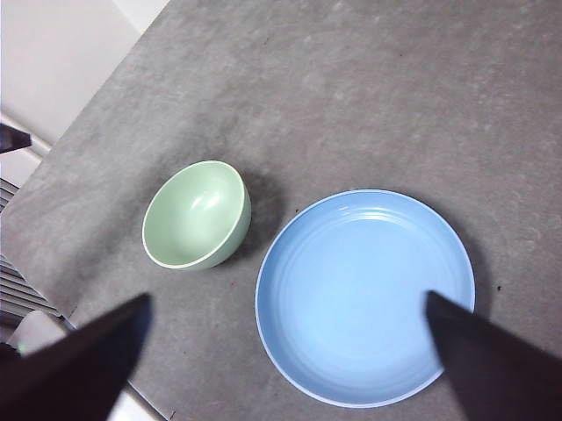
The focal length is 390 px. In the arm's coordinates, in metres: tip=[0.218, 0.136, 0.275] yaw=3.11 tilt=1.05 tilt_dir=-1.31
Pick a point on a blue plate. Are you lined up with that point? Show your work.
Blue plate: pixel (348, 272)
Spot straight below the gripper: (430, 414)
Error right in the image ≈ -0.051 m
Error up in the image ≈ 0.124 m
Image right, in the arm's axes = (cos(yaw), sin(yaw)) = (cos(3.11), sin(3.11)) = (-1.000, 0.032)
Image up, in the arm's axes = (-sin(yaw), cos(yaw)) = (-0.032, -1.000)
Move = error right · image right + error up · image up = -0.051 · (-1.000, 0.032) + 0.124 · (-0.032, -1.000) = (0.047, -0.126) m
New position = tip + move = (0.218, 0.136) + (0.047, -0.126) = (0.265, 0.010) m
Distance to move = √(0.047² + (-0.126)²) = 0.134 m
Lined up (within 0.02 m)? 0.134 ≥ 0.02, so no
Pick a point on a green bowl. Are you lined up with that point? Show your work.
Green bowl: pixel (196, 224)
Spot straight below the gripper: (430, 414)
Error right in the image ≈ -0.241 m
Error up in the image ≈ 0.224 m
Image right, in the arm's axes = (cos(yaw), sin(yaw)) = (cos(3.11), sin(3.11)) = (-1.000, 0.032)
Image up, in the arm's axes = (-sin(yaw), cos(yaw)) = (-0.032, -1.000)
Move = error right · image right + error up · image up = -0.241 · (-1.000, 0.032) + 0.224 · (-0.032, -1.000) = (0.234, -0.232) m
New position = tip + move = (0.218, 0.136) + (0.234, -0.232) = (0.452, -0.096) m
Distance to move = √(0.234² + (-0.232)²) = 0.330 m
Lined up (within 0.02 m)? 0.330 ≥ 0.02, so no
